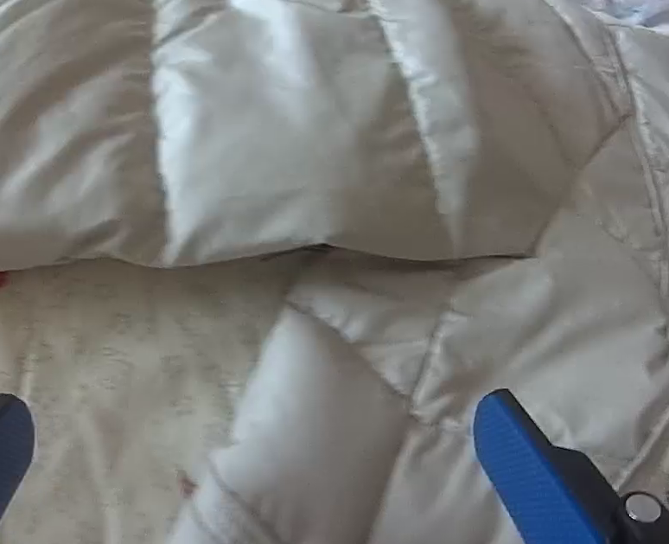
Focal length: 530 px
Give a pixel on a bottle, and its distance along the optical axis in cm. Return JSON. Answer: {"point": null, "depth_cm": null}
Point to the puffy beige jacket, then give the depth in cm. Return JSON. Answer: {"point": [226, 103], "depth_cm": 16.9}
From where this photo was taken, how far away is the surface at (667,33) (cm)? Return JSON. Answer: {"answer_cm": 32.9}
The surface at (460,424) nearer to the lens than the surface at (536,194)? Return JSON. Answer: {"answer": true}
